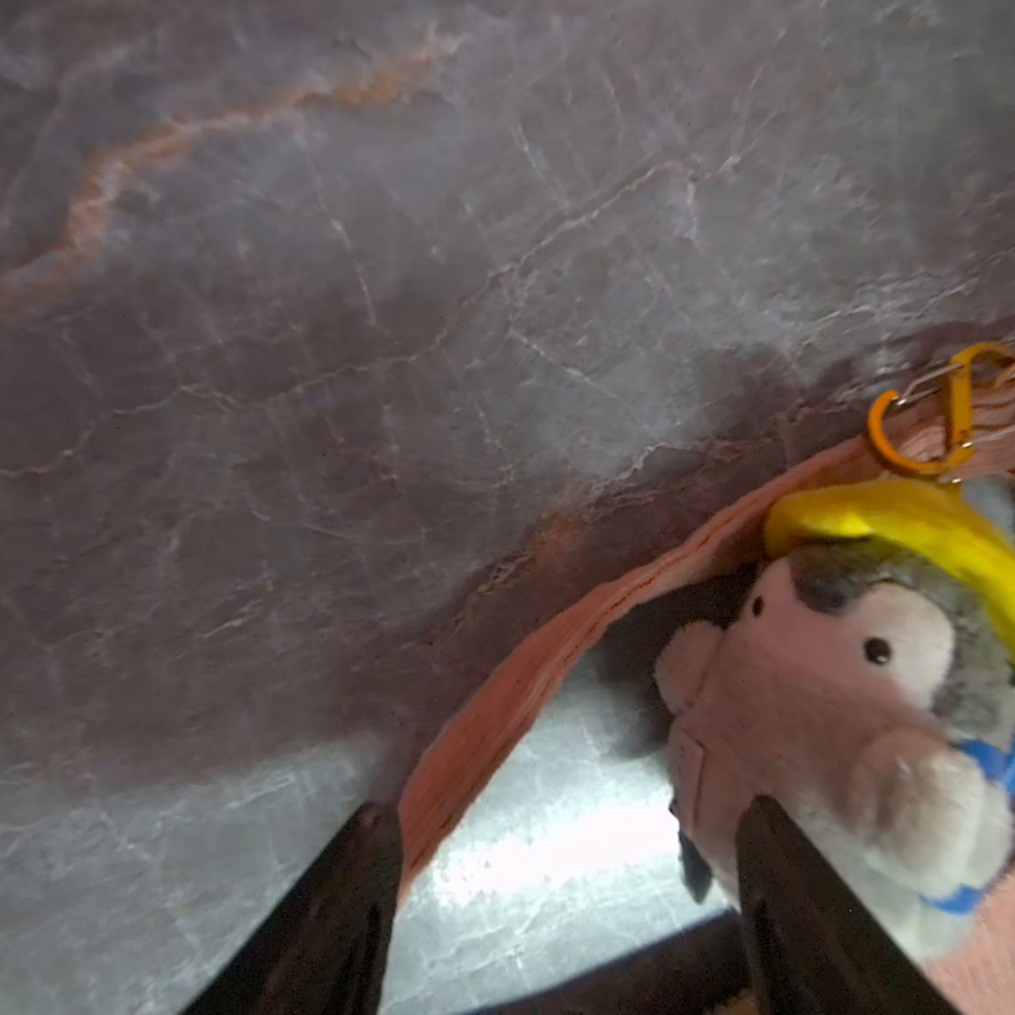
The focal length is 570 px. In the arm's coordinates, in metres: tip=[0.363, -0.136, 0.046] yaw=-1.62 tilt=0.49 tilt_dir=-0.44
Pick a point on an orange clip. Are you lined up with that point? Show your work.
Orange clip: at (992, 350)
Spot straight below the gripper: (533, 731)
Error right in the image ≈ 0.124 m
Error up in the image ≈ 0.088 m
Image right, in the arm's axes = (cos(yaw), sin(yaw)) = (cos(-1.62), sin(-1.62)) = (-0.049, -0.999)
Image up, in the arm's axes = (-sin(yaw), cos(yaw)) = (0.999, -0.049)
Move = error right × image right + error up × image up = 0.124 × (-0.049, -0.999) + 0.088 × (0.999, -0.049) = (0.082, -0.128) m
New position = tip + move = (0.363, -0.136) + (0.082, -0.128) = (0.445, -0.264) m
Distance to move = √(0.082² + (-0.128)²) = 0.152 m
Lined up (within 0.02 m)? 0.152 ≥ 0.02, so no
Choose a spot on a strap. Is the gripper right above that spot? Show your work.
Strap: at (564, 639)
Spot straight below the gripper: (533, 731)
Error right in the image ≈ 0.005 m
Error up in the image ≈ 0.023 m
Image right, in the arm's axes = (cos(yaw), sin(yaw)) = (cos(-1.62), sin(-1.62)) = (-0.049, -0.999)
Image up, in the arm's axes = (-sin(yaw), cos(yaw)) = (0.999, -0.049)
Move = error right × image right + error up × image up = 0.005 × (-0.049, -0.999) + 0.023 × (0.999, -0.049) = (0.023, -0.006) m
New position = tip + move = (0.363, -0.136) + (0.023, -0.006) = (0.386, -0.142) m
Distance to move = √(0.023² + (-0.006)²) = 0.024 m
Lined up (within 0.02 m)? 0.024 ≥ 0.02, so no
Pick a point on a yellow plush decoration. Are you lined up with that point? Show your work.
Yellow plush decoration: at (913, 512)
Spot straight below the gripper: (533, 731)
Error right in the image ≈ 0.064 m
Error up in the image ≈ 0.048 m
Image right, in the arm's axes = (cos(yaw), sin(yaw)) = (cos(-1.62), sin(-1.62)) = (-0.049, -0.999)
Image up, in the arm's axes = (-sin(yaw), cos(yaw)) = (0.999, -0.049)
Move = error right × image right + error up × image up = 0.064 × (-0.049, -0.999) + 0.048 × (0.999, -0.049) = (0.045, -0.066) m
New position = tip + move = (0.363, -0.136) + (0.045, -0.066) = (0.408, -0.202) m
Distance to move = √(0.045² + (-0.066)²) = 0.080 m
Lined up (within 0.02 m)? 0.080 ≥ 0.02, so no
